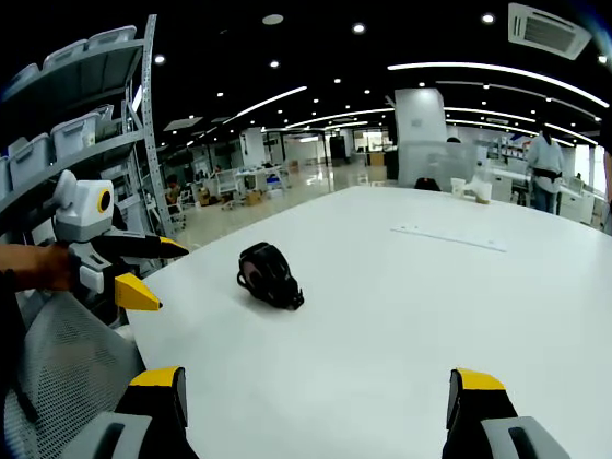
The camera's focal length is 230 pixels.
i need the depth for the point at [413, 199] around 83.2 centimeters
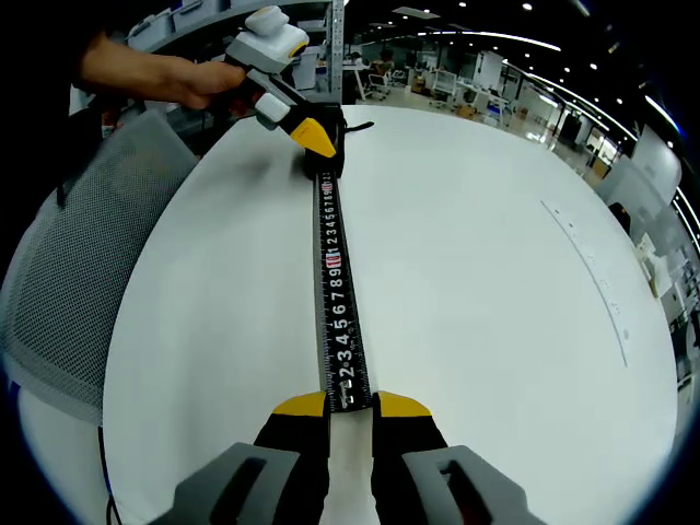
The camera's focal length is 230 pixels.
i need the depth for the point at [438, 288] around 17.4 centimeters
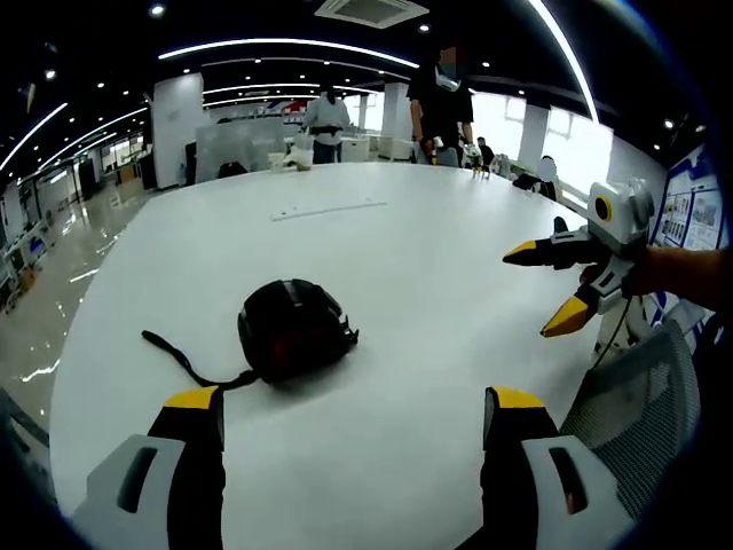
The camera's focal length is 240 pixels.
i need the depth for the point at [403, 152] around 528.3 centimeters
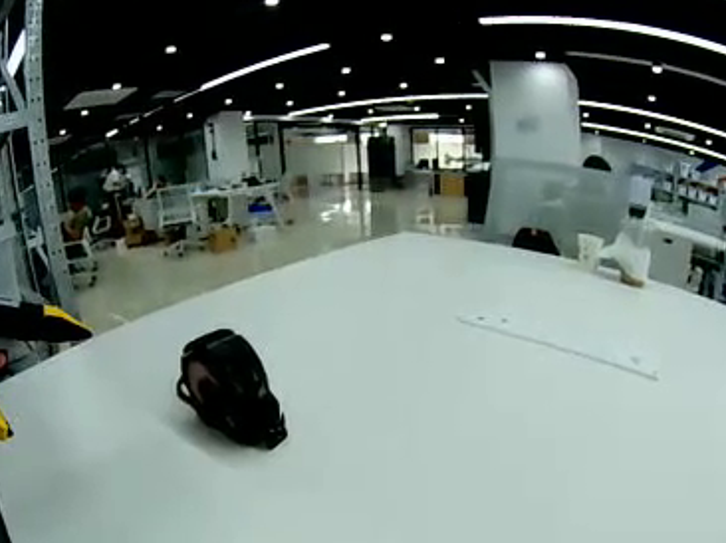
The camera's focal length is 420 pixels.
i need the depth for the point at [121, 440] around 31.3 centimeters
